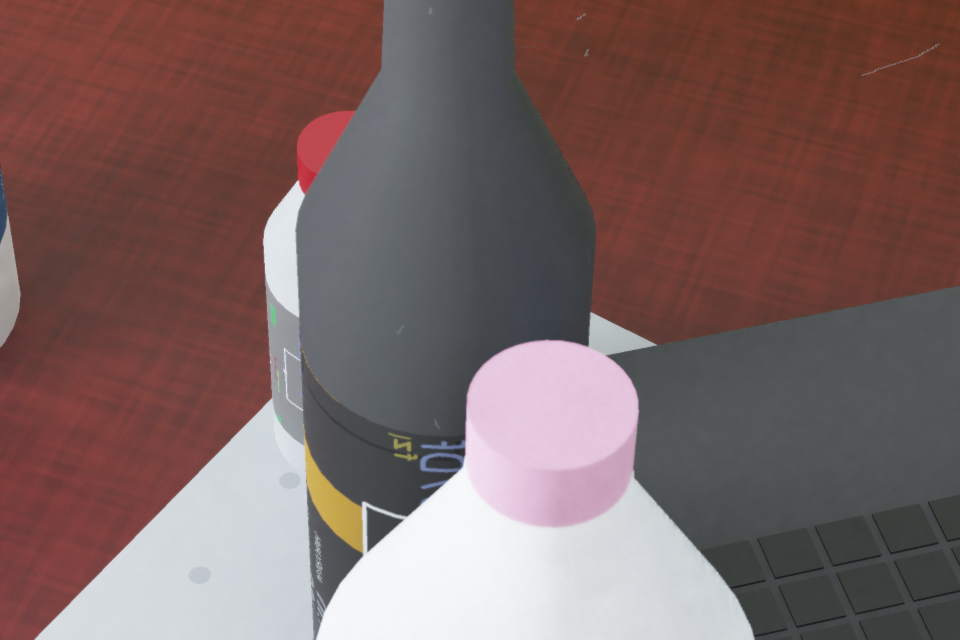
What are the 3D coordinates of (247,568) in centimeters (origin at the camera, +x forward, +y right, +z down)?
(82.7, -7.3, 7.8)

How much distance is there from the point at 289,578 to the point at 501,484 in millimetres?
374

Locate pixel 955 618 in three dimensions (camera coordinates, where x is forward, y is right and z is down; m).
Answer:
(0.803, 0.144, 0.091)

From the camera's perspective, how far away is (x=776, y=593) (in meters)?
0.810

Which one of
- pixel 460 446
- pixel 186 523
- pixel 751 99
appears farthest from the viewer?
pixel 751 99

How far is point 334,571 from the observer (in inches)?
28.85

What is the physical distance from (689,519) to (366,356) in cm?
20.5

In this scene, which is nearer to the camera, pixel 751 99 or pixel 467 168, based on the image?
pixel 467 168

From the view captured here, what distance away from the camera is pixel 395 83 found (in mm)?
619

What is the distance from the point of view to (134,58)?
3.247ft

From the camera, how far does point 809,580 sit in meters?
0.812

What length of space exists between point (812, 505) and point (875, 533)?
0.071 ft

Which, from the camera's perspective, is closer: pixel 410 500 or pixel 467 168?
pixel 467 168

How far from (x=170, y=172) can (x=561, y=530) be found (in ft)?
1.663

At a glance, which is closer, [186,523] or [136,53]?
[186,523]

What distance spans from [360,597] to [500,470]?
64 millimetres

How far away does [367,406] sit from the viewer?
0.669 meters

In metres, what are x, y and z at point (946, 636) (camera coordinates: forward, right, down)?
(0.799, 0.141, 0.095)

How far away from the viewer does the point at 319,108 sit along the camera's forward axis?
3.191ft

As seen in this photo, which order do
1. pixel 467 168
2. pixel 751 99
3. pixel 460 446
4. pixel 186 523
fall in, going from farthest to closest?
pixel 751 99 → pixel 186 523 → pixel 460 446 → pixel 467 168

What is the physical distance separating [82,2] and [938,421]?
0.370 meters

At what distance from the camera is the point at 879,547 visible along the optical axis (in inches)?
32.39

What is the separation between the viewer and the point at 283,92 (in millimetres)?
978
